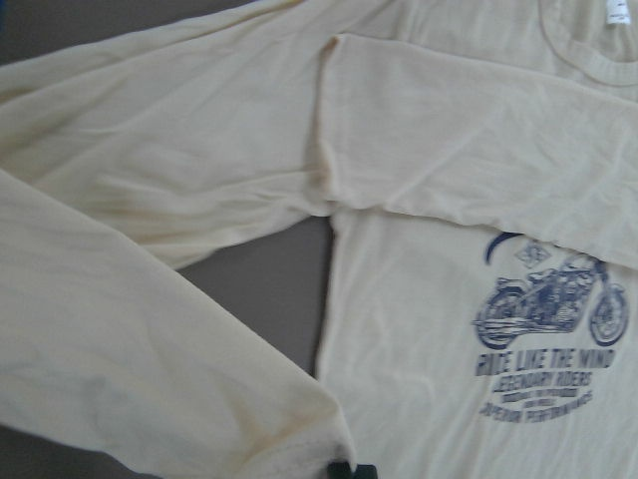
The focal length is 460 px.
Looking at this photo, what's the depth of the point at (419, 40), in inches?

11.7 in.

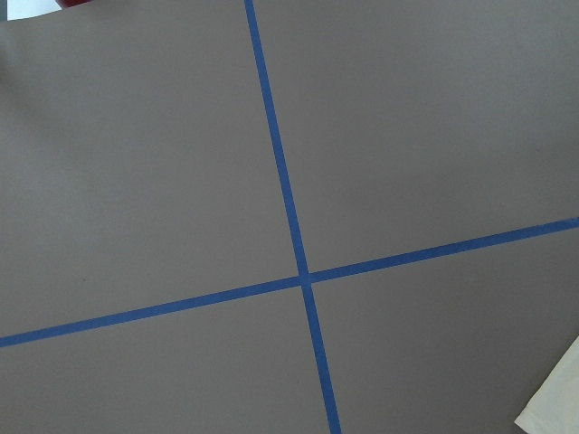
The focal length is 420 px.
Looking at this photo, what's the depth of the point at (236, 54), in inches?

18.8 in.

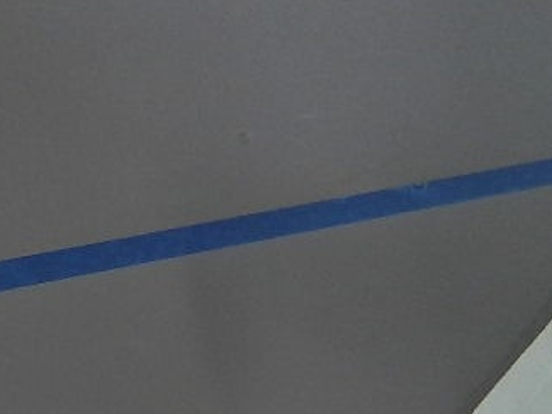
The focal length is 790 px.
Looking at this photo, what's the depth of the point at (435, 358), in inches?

11.1 in.

